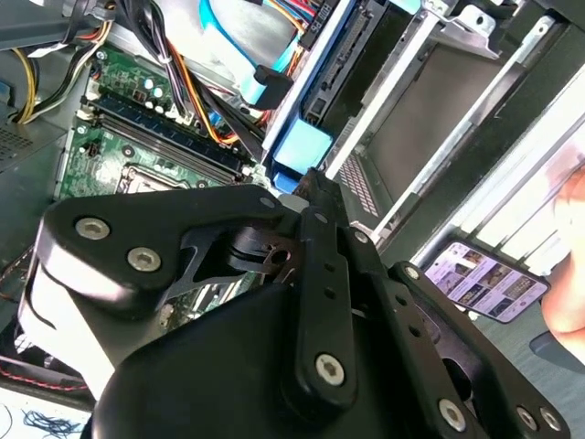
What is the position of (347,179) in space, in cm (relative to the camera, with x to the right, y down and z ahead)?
(4.3, -2.8, 27.4)

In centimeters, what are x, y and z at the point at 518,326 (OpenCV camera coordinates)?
(108.5, 51.9, 171.0)

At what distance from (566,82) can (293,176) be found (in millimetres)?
133

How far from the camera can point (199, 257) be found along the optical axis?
0.10m

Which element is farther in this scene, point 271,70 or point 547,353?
point 547,353

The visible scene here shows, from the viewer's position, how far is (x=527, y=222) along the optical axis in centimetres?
40.5

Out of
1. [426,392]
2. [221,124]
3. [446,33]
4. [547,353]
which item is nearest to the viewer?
[426,392]

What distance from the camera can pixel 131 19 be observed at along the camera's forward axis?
22.2 cm

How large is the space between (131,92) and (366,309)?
297 millimetres

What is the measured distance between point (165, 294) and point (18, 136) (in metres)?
0.32

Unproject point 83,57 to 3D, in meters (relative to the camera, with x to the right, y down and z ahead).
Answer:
(-0.169, -0.130, 0.291)

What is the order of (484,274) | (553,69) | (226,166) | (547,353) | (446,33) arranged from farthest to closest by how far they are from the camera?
(547,353), (484,274), (226,166), (446,33), (553,69)

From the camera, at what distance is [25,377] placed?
0.927 feet

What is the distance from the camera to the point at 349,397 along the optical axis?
0.202 ft

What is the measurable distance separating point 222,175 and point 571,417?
8.983 feet

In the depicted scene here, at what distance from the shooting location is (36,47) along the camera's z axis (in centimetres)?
22.2

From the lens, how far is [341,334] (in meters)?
0.07

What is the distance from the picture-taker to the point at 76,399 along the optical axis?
11.57 inches

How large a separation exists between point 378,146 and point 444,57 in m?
0.09

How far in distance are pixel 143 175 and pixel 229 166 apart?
9.0 cm

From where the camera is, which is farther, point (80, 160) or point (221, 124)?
point (80, 160)

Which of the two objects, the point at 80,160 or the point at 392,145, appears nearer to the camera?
the point at 392,145

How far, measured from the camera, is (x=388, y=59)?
17.5 centimetres
